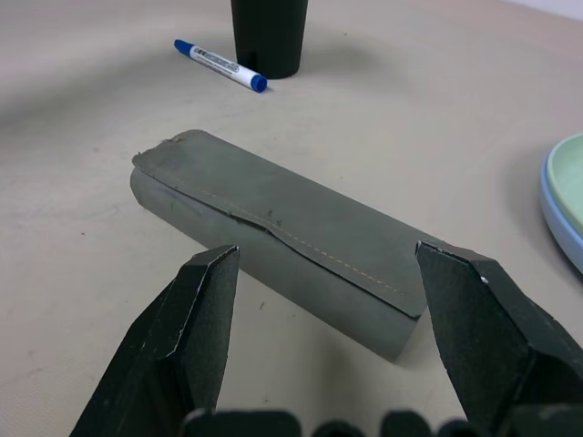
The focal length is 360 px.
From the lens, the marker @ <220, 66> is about 301 millimeters away.
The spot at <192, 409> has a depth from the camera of 66 millimeters.
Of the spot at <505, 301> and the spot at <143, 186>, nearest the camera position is the spot at <505, 301>.
